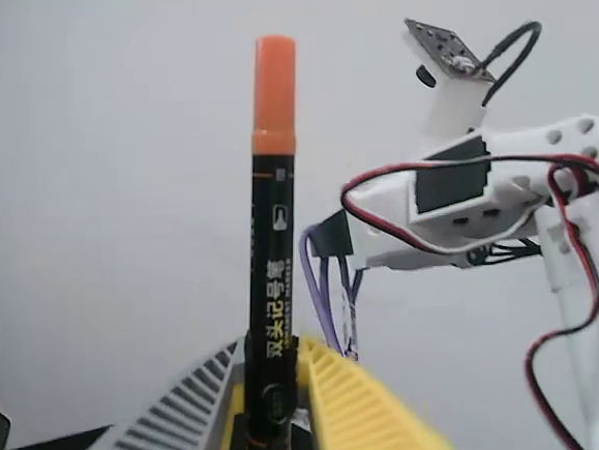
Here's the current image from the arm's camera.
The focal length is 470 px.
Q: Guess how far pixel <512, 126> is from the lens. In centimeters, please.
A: about 55.6 cm
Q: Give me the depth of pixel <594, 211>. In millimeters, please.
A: about 148 mm
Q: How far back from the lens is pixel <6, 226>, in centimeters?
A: about 99.9 cm
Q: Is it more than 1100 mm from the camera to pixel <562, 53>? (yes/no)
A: no
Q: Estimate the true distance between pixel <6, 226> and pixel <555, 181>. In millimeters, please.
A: about 1102 mm
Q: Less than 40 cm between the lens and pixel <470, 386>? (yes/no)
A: no
